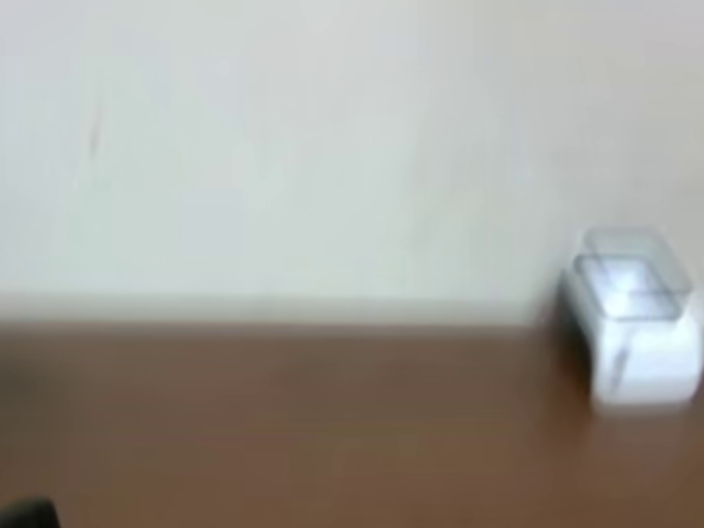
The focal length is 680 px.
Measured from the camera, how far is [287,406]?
0.499 meters

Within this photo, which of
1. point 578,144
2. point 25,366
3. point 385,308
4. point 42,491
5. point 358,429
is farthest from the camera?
point 385,308

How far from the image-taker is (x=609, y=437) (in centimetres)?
47.1

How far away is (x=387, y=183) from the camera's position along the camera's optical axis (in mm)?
590

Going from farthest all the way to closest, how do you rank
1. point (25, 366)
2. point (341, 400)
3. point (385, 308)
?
point (385, 308) > point (25, 366) > point (341, 400)

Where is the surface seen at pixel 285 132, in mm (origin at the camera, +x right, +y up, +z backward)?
(-55, 109, -573)

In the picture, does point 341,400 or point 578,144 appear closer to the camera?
point 341,400

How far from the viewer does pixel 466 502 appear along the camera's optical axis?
40.1 centimetres

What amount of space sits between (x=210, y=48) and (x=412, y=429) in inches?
13.23

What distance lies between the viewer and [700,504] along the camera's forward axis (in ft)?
1.324

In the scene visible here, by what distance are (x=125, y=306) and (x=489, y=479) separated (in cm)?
36.8

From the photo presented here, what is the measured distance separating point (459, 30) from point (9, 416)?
1.469ft

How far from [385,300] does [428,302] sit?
41 mm

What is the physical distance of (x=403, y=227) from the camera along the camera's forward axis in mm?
603

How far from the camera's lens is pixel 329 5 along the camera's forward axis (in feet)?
1.783

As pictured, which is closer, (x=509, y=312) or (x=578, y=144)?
(x=578, y=144)

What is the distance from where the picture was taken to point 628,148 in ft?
1.924

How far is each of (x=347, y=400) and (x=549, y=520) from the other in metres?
0.178

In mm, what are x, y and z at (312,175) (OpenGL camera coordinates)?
(-33, 75, -586)

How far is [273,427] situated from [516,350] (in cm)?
24.1

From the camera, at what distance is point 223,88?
22.09 inches

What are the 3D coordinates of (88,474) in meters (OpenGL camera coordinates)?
(-0.163, -0.131, -0.418)
